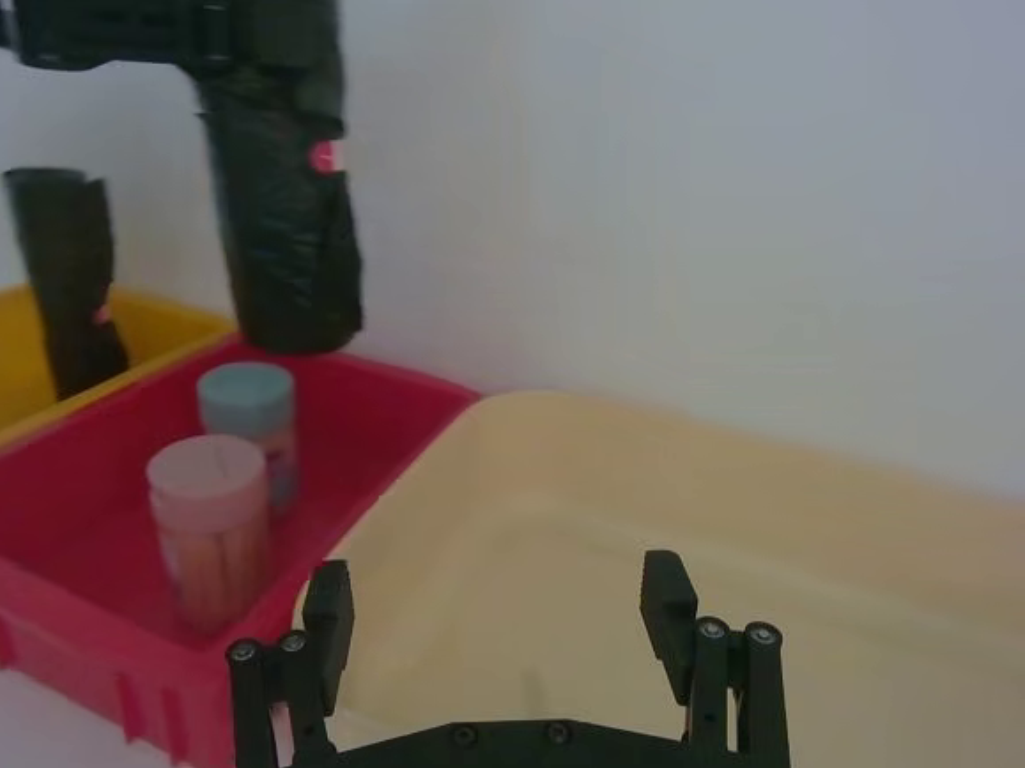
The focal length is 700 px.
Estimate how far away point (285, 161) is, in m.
0.220
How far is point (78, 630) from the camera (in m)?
0.237
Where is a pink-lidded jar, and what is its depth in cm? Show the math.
Position in the image: (206, 478)
Edges: (160, 539), (267, 526)
Span in the image = √((267 - 160)² + (539 - 526)²) = 108 px
Actual span ≈ 4.6 cm
Depth = focal length × actual span / span in the image = 700 × 4.6 / 108 = 29.8 cm
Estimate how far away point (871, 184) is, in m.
0.320
